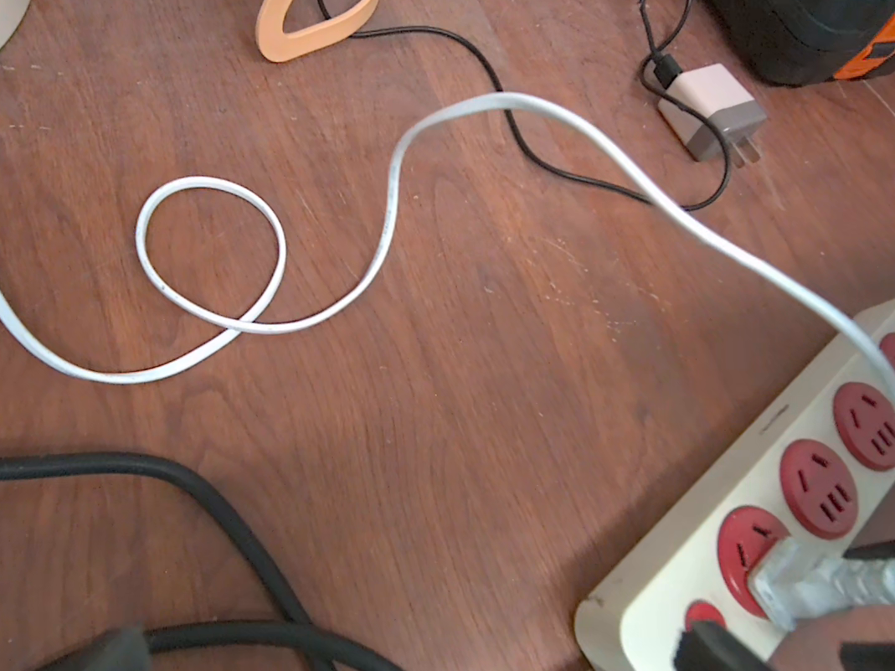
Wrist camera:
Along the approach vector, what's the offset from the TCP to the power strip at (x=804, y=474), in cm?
Roughly 10.9 cm ahead of the tips.
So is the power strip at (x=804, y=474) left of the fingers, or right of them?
Easy: right.
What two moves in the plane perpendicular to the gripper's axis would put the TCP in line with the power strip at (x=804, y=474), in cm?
Move the gripper 15.2 cm to the right and 6.1 cm down.
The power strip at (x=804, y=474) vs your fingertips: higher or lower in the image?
The power strip at (x=804, y=474) is higher in the image.
